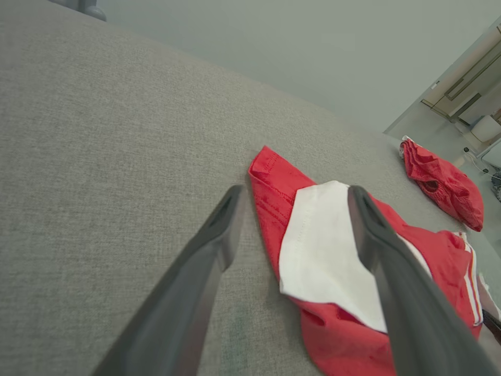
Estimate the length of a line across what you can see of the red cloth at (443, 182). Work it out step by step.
Real size ~ 18.4 cm
Endpoints: (402, 143), (482, 219)
Size in pixels = sqrt((482 - 402)**2 + (219 - 143)**2) = 110 px
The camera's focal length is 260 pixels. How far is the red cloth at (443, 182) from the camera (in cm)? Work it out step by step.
Distance from the camera = focal length * real size / size in pixels = 260 * 18.4 / 110 = 43.5 cm
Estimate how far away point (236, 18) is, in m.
0.550
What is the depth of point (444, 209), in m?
0.421
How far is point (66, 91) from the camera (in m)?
0.176
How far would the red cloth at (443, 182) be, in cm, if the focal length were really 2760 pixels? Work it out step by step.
Distance from the camera = focal length * real size / size in pixels = 2760 * 18.4 / 110 = 461.7 cm
